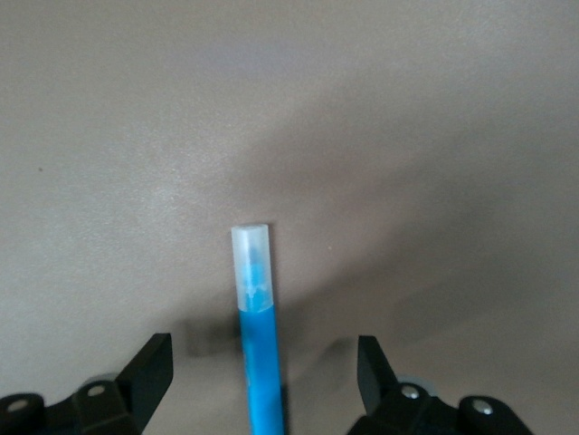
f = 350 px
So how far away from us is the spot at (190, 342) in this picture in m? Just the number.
0.162
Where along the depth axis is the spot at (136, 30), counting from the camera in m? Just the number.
0.146
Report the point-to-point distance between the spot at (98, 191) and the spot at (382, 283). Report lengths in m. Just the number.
0.133
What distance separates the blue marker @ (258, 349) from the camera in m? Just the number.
0.150
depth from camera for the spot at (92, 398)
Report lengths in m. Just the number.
0.103
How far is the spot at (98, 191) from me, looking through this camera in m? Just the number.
0.155
